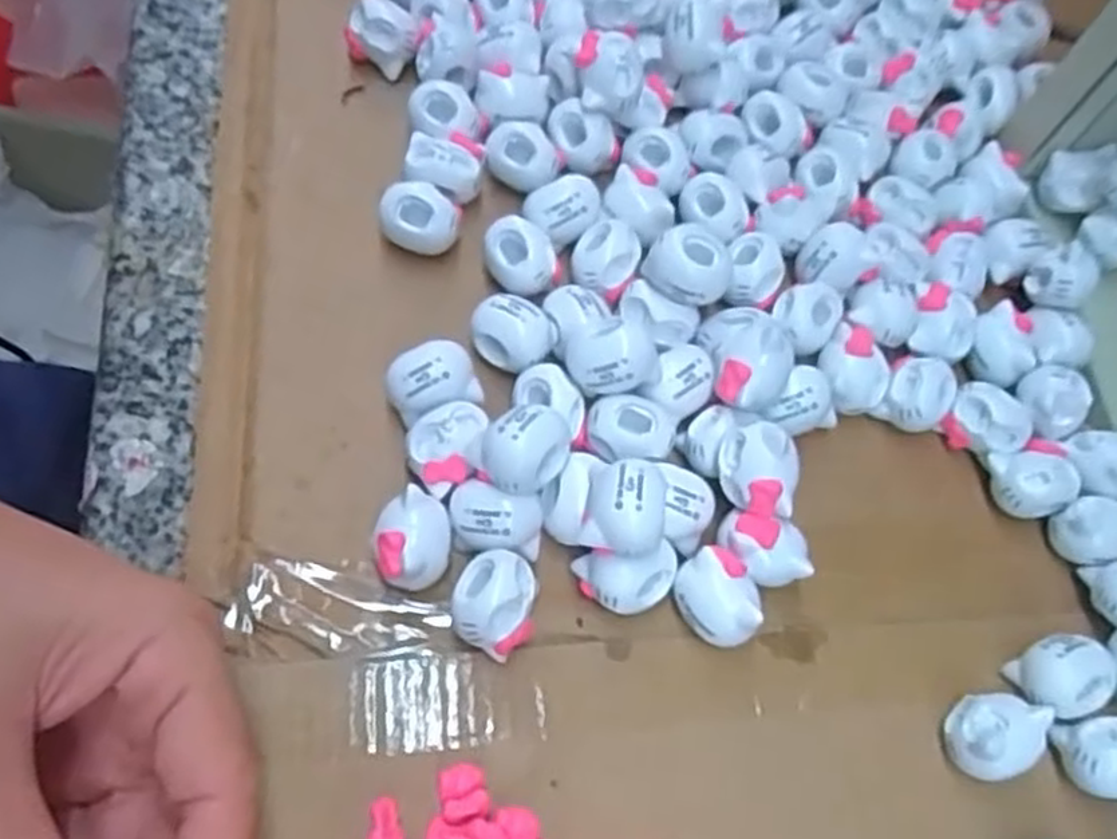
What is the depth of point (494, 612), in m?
0.24
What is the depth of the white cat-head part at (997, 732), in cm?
25.0
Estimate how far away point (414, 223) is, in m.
0.29
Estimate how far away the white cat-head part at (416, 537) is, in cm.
25.1
